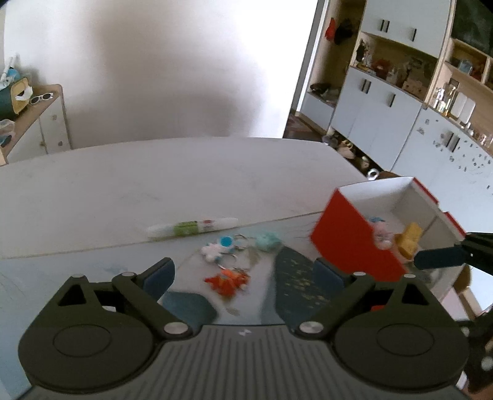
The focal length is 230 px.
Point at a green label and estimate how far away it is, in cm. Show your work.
Position in the image: (189, 228)
Endpoints: (173, 230), (198, 227)
Span in the image = √((198 − 173)² + (230 − 227)²) = 25 px
True span ≈ 3.6 cm
Distance from the camera = focal length × true span ÷ span in the image = 230 × 3.6 ÷ 25 = 33.1 cm
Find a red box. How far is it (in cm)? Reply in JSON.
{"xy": [341, 235], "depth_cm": 30.4}
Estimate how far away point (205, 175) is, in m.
0.443
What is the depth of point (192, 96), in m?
1.054
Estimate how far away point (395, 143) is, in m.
1.717
